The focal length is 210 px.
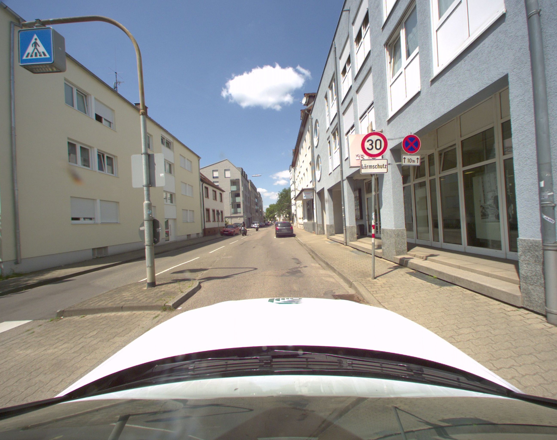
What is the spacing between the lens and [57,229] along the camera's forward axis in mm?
9088

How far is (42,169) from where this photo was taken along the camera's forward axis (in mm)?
8640

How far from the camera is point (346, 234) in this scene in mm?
10494

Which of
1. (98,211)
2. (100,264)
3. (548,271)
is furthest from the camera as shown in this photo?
(98,211)

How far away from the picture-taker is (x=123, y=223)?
42.3 feet

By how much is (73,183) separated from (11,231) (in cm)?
320

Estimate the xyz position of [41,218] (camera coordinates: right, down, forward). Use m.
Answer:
(-9.84, -0.03, 8.50)

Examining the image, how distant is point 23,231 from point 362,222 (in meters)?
15.5

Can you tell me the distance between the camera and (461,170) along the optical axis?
18.4 feet

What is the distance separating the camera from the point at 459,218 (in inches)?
226

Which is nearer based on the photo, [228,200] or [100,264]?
[100,264]

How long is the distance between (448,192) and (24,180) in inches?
731

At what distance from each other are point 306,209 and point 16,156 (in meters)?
21.1

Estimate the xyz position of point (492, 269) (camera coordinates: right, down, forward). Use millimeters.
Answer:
(3956, 938, 3926)

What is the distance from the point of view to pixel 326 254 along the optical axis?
8.63 metres

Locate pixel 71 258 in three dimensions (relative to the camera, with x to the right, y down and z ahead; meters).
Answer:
(-9.78, 1.84, 9.68)

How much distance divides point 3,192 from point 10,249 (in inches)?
78.8

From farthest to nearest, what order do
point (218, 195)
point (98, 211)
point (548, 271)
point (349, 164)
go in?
point (218, 195), point (98, 211), point (349, 164), point (548, 271)

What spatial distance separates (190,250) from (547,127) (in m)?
14.1

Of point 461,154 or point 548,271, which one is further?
point 461,154

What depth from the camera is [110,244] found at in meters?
11.9

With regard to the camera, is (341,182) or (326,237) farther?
(326,237)

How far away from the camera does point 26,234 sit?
26.2 feet
